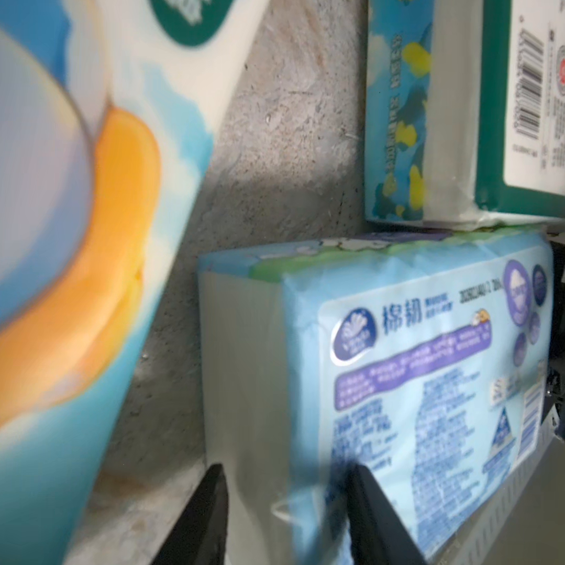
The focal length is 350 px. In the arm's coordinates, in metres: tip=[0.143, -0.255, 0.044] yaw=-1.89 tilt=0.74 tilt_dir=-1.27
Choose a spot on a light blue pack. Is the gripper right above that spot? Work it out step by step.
Light blue pack: at (412, 368)
Spot straight below the gripper: (283, 475)
Gap right in the image ≈ 0.031 m
Gap up in the image ≈ 0.026 m
Image right, in the arm's axes = (cos(yaw), sin(yaw)) = (cos(-1.89), sin(-1.89)) = (-0.314, -0.949)
Image up, in the arm's axes = (-sin(yaw), cos(yaw)) = (0.949, -0.314)
Move = gap right × image right + gap up × image up = 0.031 × (-0.314, -0.949) + 0.026 × (0.949, -0.314) = (0.015, -0.038) m
Target = tip + move = (0.143, -0.255) + (0.015, -0.038) = (0.158, -0.293) m
Length of the move = √(0.015² + (-0.038)²) = 0.041 m
Lined up (within 0.02 m)? 0.041 ≥ 0.02, so no
